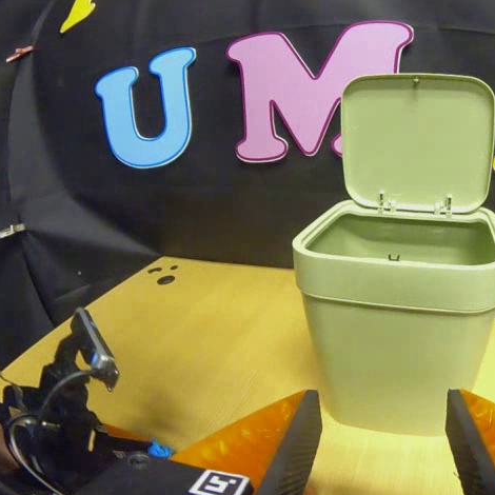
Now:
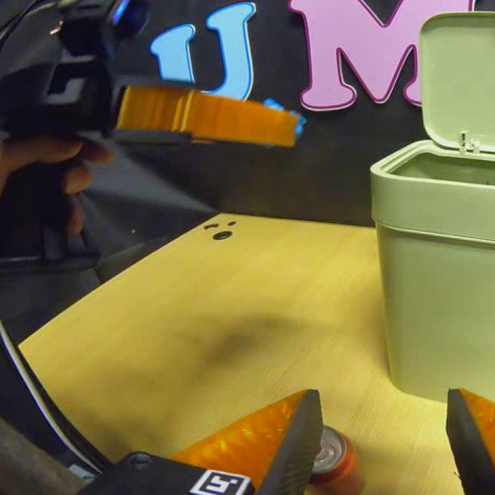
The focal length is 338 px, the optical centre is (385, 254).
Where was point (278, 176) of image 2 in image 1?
[215, 222]
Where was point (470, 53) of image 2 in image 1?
[387, 115]
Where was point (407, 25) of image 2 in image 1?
[335, 78]
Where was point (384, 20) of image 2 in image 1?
[315, 72]
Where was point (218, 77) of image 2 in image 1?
[159, 124]
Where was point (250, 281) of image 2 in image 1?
[194, 326]
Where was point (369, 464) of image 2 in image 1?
[321, 489]
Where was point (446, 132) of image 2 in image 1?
[365, 192]
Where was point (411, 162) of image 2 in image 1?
[334, 224]
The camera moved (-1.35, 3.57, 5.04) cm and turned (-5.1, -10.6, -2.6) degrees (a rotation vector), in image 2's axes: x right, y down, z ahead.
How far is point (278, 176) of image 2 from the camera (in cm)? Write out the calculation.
In image 1: (215, 222)
Lens distortion: too large to triangulate
Depth ~ 75.4 cm
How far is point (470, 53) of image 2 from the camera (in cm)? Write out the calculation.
In image 1: (387, 115)
Lens distortion: too large to triangulate
Depth ~ 31.8 cm
